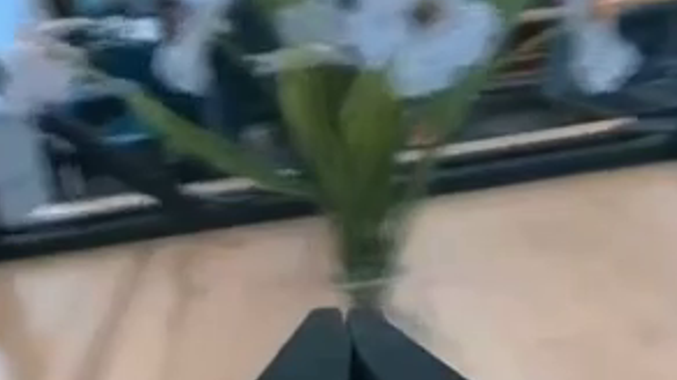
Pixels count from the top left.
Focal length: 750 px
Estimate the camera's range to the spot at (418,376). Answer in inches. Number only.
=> 3.2
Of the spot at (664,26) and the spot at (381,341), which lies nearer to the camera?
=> spot at (381,341)
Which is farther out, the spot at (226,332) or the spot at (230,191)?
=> spot at (230,191)
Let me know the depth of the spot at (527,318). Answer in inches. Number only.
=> 19.9
